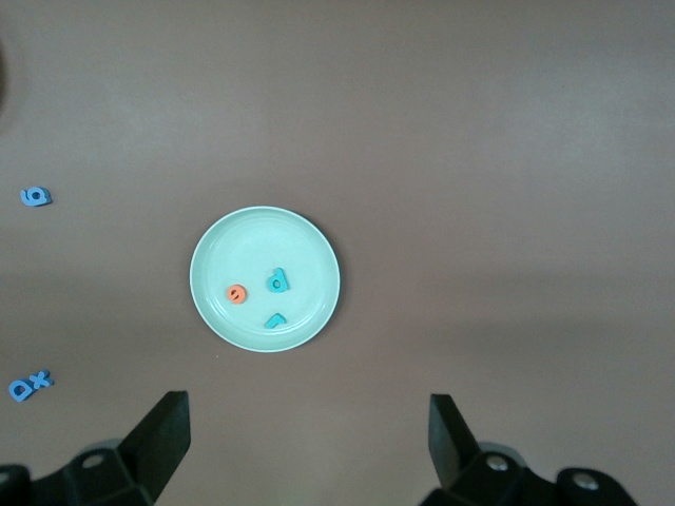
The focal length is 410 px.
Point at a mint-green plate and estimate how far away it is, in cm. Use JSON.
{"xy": [254, 241], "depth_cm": 55.0}
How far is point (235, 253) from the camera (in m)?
0.55
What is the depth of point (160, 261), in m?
0.56
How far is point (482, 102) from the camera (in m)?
0.52
